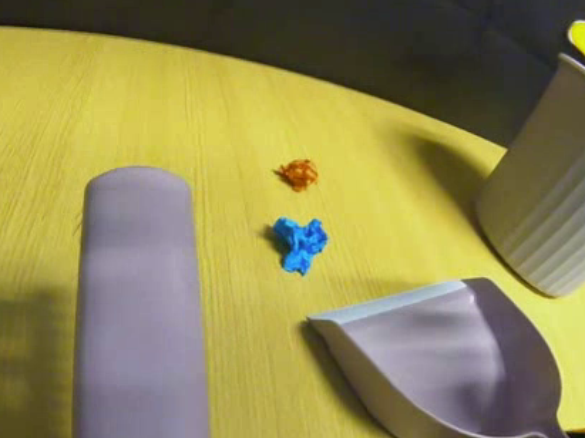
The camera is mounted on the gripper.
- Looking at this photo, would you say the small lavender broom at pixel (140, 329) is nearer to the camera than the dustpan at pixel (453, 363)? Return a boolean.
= true
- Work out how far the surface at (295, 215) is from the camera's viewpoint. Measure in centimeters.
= 40.0
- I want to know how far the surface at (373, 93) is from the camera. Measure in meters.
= 0.686
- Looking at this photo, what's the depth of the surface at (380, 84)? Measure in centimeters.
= 67.0
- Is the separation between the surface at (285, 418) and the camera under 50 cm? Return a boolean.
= true
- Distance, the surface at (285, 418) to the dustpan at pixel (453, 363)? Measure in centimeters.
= 16.8
